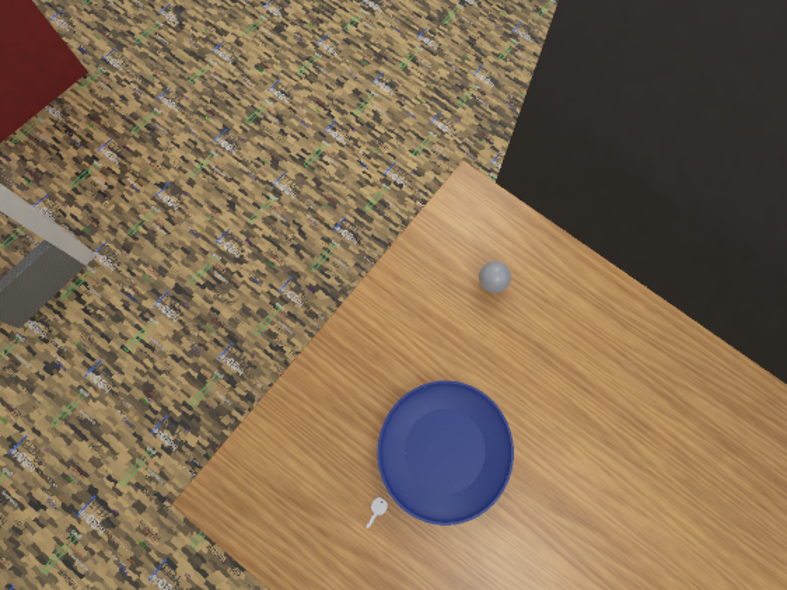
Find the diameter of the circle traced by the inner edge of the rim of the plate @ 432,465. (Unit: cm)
24 cm.
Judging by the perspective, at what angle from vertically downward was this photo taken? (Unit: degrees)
16 degrees.
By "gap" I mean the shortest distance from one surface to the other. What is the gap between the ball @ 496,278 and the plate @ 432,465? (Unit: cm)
19 cm.
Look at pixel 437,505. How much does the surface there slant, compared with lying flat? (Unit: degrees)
24 degrees.
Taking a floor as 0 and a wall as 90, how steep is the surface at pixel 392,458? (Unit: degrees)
26 degrees.
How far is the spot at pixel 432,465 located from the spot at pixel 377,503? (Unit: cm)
12 cm.
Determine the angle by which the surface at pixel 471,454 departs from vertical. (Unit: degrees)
90 degrees.
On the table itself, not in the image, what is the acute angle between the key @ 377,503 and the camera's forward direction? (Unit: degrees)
43 degrees.
